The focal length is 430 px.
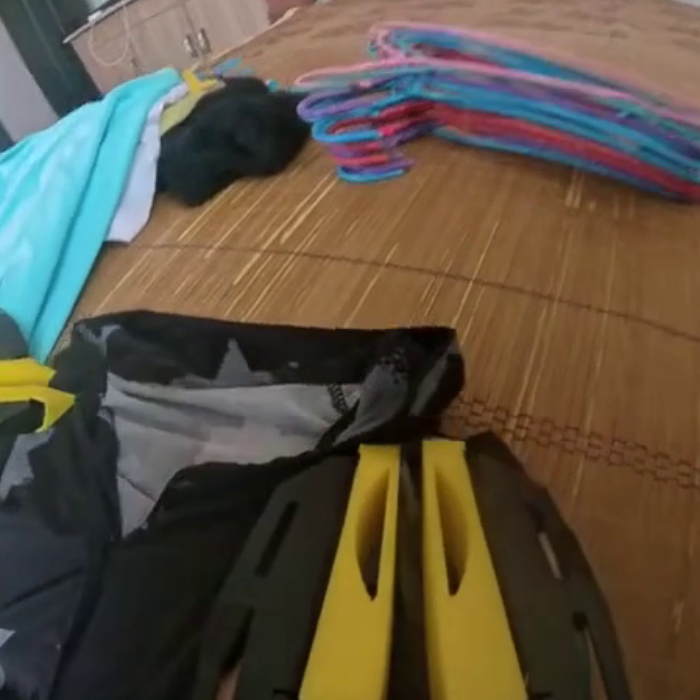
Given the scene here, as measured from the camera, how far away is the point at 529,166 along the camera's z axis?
1.323ft

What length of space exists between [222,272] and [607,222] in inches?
13.39

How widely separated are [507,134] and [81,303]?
47.2 centimetres

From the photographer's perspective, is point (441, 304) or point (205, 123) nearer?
point (441, 304)

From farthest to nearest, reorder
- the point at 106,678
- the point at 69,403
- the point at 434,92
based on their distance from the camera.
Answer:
the point at 434,92 > the point at 69,403 > the point at 106,678

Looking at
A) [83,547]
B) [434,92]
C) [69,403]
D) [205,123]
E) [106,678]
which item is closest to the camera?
[106,678]

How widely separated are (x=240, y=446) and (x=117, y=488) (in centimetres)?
8.3

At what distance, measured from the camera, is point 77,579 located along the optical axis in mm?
207

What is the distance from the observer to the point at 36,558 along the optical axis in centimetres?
22.2

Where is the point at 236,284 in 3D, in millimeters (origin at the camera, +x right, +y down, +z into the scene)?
(-99, -58, 378)

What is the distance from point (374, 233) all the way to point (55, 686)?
0.40 m

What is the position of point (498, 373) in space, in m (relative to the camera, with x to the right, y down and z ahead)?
(0.090, 0.013, 0.258)

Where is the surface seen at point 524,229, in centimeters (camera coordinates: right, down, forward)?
(14.0, -10.4, 34.0)

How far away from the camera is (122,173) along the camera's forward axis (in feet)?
1.59

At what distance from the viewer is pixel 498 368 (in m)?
0.26

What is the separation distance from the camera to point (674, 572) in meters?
0.16

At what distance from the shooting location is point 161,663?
6.33 inches

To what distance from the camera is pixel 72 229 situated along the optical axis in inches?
17.36

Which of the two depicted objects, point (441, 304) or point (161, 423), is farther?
point (441, 304)

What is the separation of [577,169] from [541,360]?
0.839 feet

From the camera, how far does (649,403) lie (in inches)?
8.65

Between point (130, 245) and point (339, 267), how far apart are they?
0.29 metres

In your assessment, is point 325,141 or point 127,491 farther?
point 325,141
